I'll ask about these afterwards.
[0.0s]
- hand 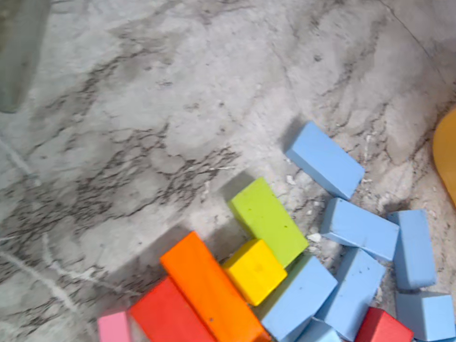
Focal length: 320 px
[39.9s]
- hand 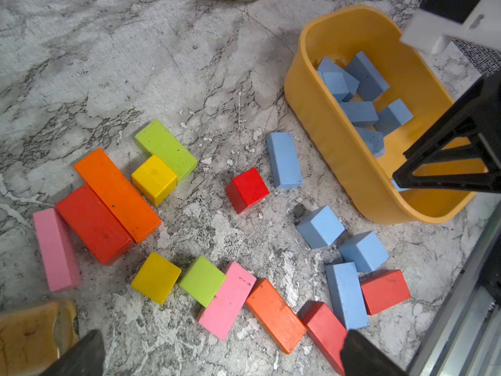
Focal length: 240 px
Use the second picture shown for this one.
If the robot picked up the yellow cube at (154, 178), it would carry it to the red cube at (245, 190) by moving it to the right in the frame.
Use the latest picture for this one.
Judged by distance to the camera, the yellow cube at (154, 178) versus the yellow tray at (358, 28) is closer.
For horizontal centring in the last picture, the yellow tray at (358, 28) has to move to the left.
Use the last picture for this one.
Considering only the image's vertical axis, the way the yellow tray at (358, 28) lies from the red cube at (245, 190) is up.
